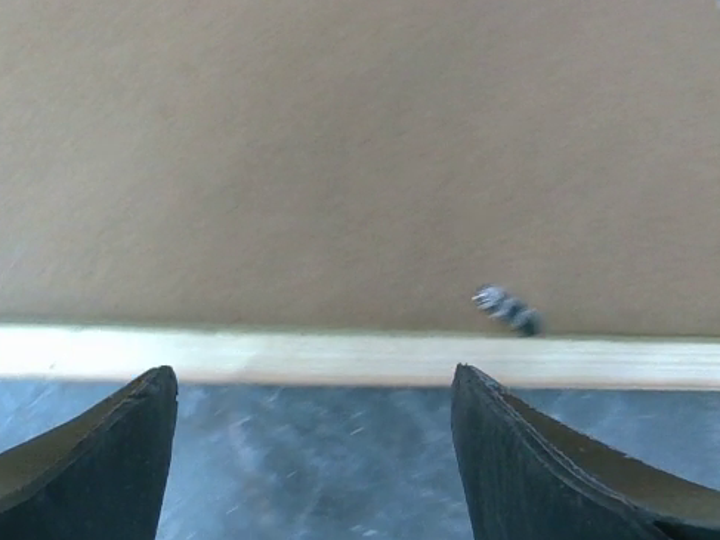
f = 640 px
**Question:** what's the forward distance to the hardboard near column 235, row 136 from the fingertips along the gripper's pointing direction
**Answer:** Around 89 millimeters.

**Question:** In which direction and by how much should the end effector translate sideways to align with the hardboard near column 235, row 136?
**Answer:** 25 millimeters left.

